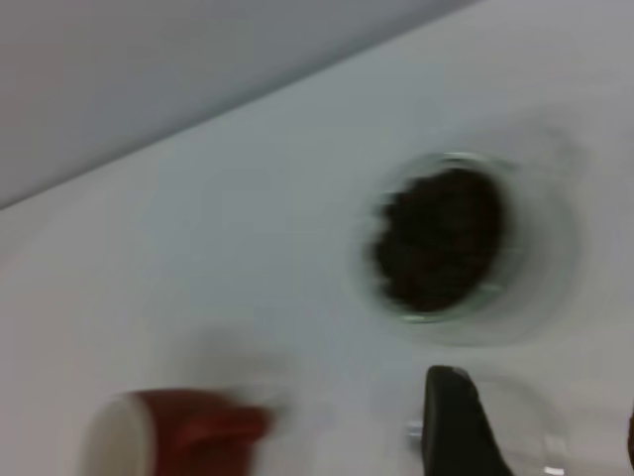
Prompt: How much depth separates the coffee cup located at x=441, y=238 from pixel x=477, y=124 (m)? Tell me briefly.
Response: 0.075 m more distance.

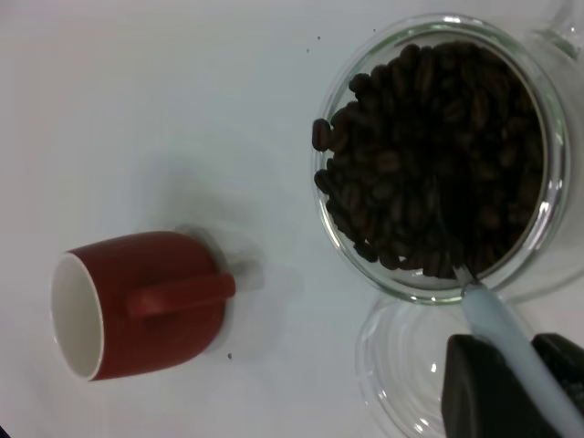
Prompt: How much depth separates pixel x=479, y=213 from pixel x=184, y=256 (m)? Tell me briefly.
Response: 0.194 m more distance.

